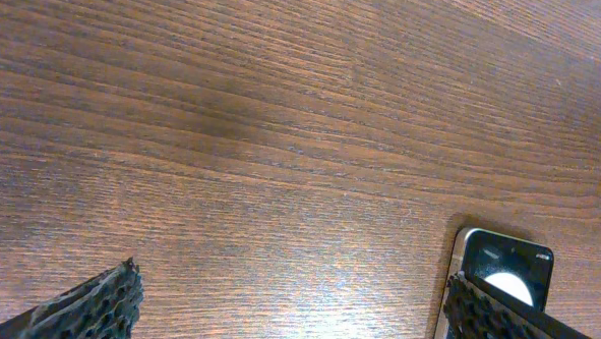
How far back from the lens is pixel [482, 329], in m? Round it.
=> Pixel [482, 329] sits about 0.08 metres away.
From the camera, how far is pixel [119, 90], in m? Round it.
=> I'd estimate 0.12 metres.
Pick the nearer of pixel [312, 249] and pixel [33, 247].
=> It looks like pixel [33, 247] is nearer.
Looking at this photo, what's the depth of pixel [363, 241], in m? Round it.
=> It's 0.16 metres away.
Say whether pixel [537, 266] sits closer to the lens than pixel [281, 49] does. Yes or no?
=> no
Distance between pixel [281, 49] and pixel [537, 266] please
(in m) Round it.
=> About 0.19 metres, straight-line.
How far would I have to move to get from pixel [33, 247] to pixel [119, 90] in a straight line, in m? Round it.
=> Roughly 0.06 metres.
